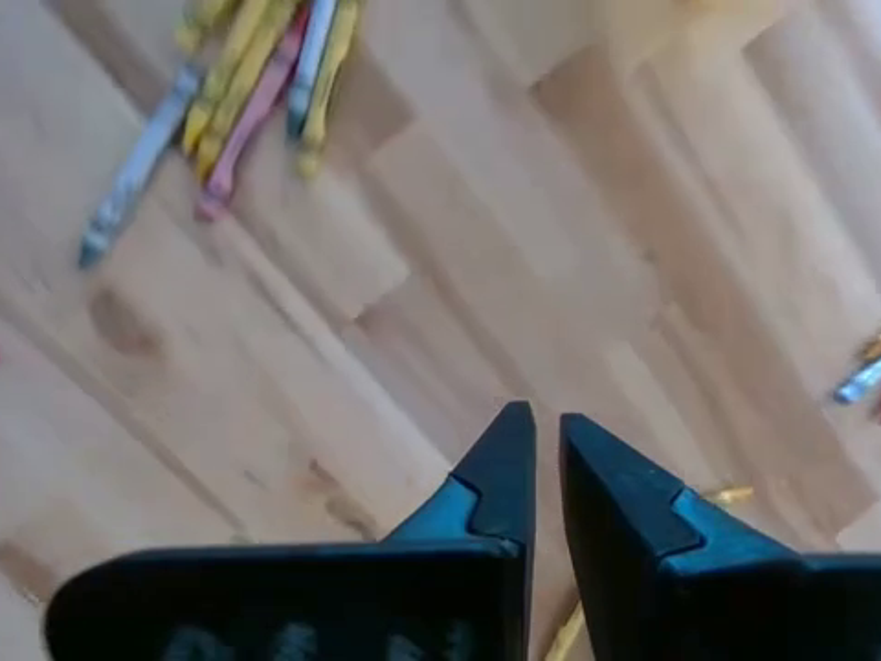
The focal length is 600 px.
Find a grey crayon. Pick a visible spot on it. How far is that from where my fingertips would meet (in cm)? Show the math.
Where the fingertips would meet: at (561, 432), depth ≈ 10.9 cm
Grey crayon: at (112, 213), depth ≈ 23.4 cm
Forward = object depth − fingertip depth = 23.4 − 10.9 = 12.5 cm
Right of the fingertips ≈ -16.6 cm
Down from the fingertips ≈ -6.5 cm
Straight-line distance = √(forward² + right² + down²) = √(12.5² + (-16.6)² + (-6.5)²) = 21.8 cm
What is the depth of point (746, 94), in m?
0.275
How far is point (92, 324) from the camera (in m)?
0.246
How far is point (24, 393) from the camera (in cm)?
24.6
